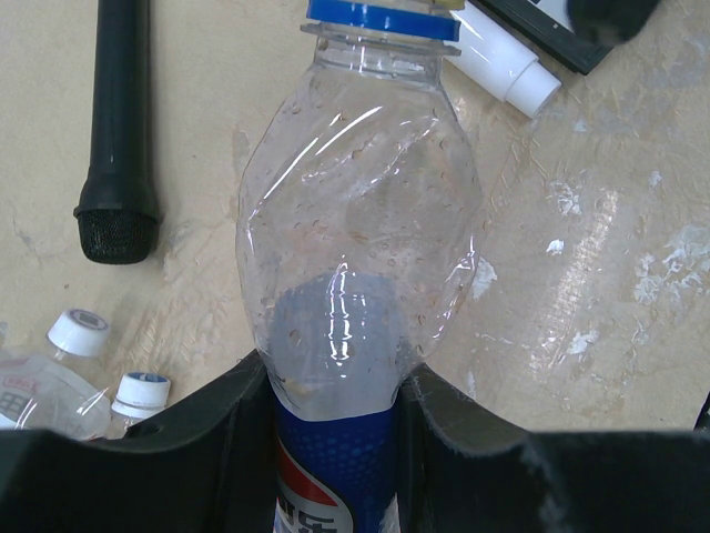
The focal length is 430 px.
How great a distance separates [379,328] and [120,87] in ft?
0.987

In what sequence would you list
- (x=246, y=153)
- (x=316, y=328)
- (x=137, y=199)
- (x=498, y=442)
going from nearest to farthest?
(x=498, y=442) < (x=316, y=328) < (x=137, y=199) < (x=246, y=153)

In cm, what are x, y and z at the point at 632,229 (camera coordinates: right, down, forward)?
(16.2, -2.4, 25.6)

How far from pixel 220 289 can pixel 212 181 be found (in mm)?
77

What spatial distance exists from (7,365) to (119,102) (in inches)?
7.41

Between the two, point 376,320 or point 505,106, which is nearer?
point 376,320

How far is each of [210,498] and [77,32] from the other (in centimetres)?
41.2

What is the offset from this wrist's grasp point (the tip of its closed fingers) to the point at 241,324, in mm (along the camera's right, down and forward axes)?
(-74, 13, 147)

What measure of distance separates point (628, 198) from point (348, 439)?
0.244 m

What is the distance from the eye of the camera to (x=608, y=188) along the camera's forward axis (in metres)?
0.260

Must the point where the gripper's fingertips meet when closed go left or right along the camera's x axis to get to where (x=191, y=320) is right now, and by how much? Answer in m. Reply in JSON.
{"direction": "left", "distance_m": 0.111}

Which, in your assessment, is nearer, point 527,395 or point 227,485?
point 227,485

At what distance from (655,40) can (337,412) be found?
30.4 centimetres

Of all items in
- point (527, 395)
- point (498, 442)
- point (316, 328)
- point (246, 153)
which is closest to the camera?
point (498, 442)

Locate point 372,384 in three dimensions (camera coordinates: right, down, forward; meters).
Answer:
(0.002, 0.024, 0.092)

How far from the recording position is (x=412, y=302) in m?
0.093

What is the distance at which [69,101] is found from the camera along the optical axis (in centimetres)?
33.7

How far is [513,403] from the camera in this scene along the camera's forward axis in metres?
0.259

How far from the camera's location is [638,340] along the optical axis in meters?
0.250

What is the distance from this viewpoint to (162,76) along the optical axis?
1.062ft

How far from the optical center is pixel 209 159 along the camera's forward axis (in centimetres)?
31.0

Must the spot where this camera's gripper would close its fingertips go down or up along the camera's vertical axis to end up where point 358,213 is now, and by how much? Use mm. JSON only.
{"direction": "up", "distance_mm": 35}

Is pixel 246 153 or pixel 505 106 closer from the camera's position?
pixel 505 106

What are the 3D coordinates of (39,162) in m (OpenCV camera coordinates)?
(-0.255, -0.085, 0.337)

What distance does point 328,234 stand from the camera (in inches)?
3.35

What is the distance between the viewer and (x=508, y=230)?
10.58 inches

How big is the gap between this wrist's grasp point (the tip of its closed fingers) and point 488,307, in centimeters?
14.7
